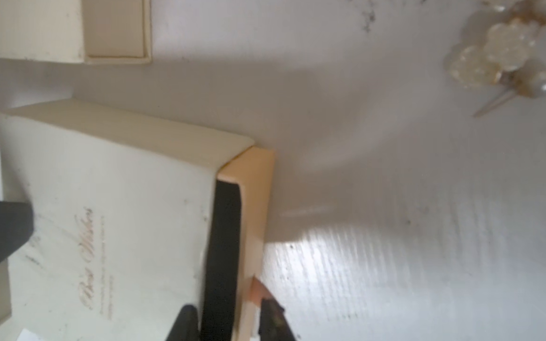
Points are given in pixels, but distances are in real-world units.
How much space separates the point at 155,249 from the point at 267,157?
0.152 feet

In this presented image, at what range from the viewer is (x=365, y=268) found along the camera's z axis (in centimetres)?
12.4

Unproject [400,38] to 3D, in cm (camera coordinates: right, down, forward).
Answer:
(3.7, -3.8, 10.1)

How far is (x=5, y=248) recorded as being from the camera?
0.354 ft

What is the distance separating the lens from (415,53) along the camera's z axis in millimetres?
102

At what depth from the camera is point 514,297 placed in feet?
0.38

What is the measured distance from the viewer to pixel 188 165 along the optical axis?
0.09m

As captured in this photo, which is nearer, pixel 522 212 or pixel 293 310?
pixel 522 212

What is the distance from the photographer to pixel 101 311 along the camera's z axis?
0.367 ft

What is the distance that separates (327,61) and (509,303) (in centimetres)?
9.2

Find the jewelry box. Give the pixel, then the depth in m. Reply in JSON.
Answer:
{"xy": [107, 219], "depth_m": 0.101}

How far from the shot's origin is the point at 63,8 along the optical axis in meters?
0.08

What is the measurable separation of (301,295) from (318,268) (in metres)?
0.01

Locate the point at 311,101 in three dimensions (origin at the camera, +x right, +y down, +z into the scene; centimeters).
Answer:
(1.2, -2.2, 11.0)

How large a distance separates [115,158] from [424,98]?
9.7 centimetres

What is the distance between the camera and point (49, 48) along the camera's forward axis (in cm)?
8.7
